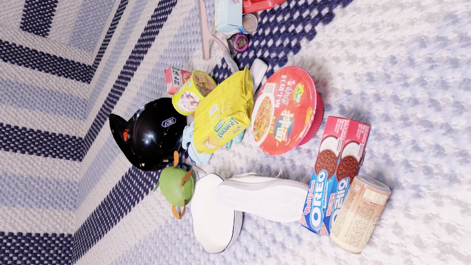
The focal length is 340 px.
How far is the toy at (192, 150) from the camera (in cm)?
104.6
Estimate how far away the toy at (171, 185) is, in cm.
108.3
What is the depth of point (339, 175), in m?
0.571
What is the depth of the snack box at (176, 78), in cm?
117.3
